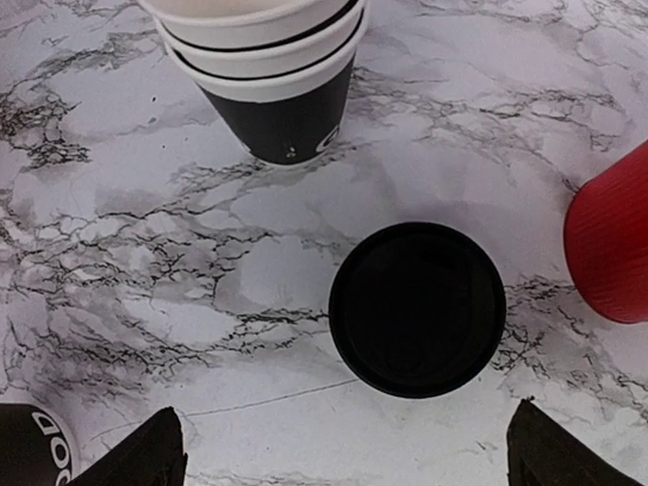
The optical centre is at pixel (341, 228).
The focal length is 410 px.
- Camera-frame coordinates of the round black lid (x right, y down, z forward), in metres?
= (0.035, 0.032, 0.189)
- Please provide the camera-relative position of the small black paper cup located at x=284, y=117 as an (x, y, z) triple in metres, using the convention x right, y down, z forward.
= (-0.026, -0.049, 0.178)
